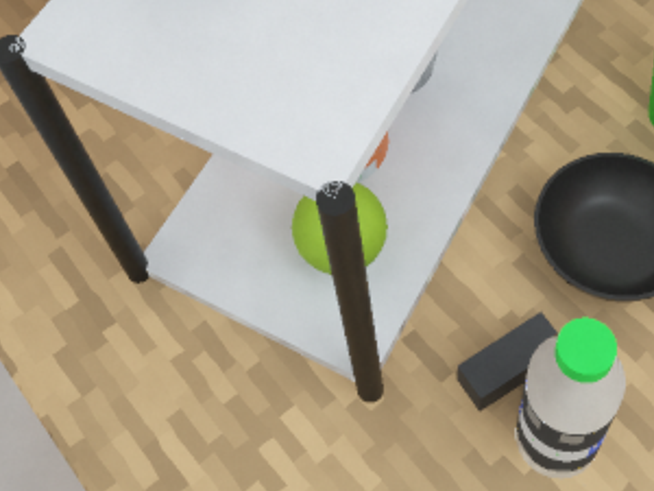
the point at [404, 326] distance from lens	712 mm
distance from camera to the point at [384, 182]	751 mm
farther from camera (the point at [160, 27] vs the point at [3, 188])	The point at [3, 188]
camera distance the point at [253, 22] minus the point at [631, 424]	-162 mm
